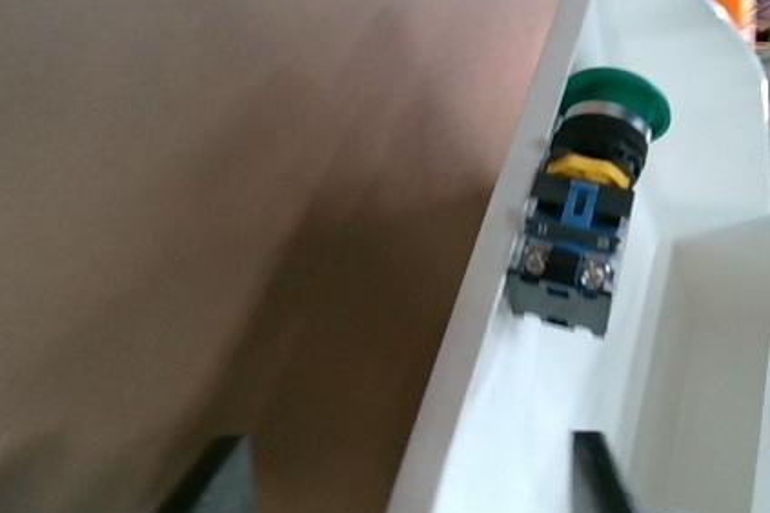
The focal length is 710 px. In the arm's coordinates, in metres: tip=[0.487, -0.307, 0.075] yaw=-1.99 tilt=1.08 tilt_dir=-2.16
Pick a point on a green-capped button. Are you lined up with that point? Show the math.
Green-capped button: at (596, 208)
Going straight down, the gripper lands at: (172, 385)
Offset right in the image ≈ 0.059 m
Offset up in the image ≈ 0.049 m
Image right, in the arm's axes = (cos(yaw), sin(yaw)) = (cos(-1.99), sin(-1.99)) = (-0.407, -0.913)
Image up, in the arm's axes = (-sin(yaw), cos(yaw)) = (0.913, -0.407)
Move = offset right * image right + offset up * image up = 0.059 * (-0.407, -0.913) + 0.049 * (0.913, -0.407) = (0.021, -0.074) m
Goal = tip + move = (0.487, -0.307) + (0.021, -0.074) = (0.508, -0.381) m
Length of the move = sqrt(0.021^2 + (-0.074)^2) = 0.077 m
Lined up (within 0.02 m)? 0.077 >= 0.02, so no
